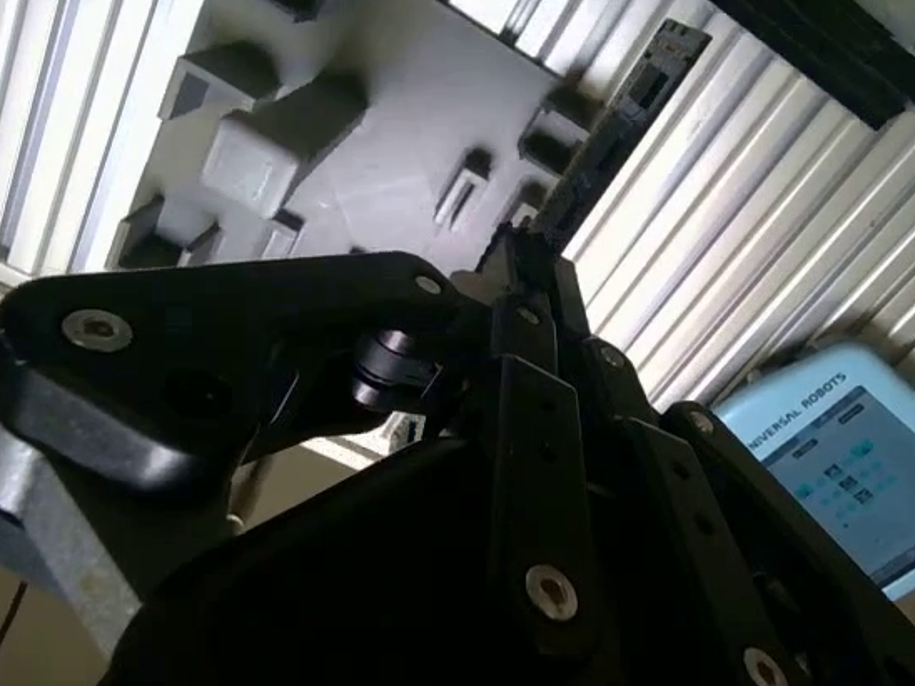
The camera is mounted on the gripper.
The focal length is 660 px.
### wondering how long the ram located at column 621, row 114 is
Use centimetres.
roughly 5.6 centimeters

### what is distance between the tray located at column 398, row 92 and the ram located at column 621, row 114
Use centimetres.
roughly 21.9 centimeters

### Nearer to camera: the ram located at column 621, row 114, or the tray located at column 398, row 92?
the ram

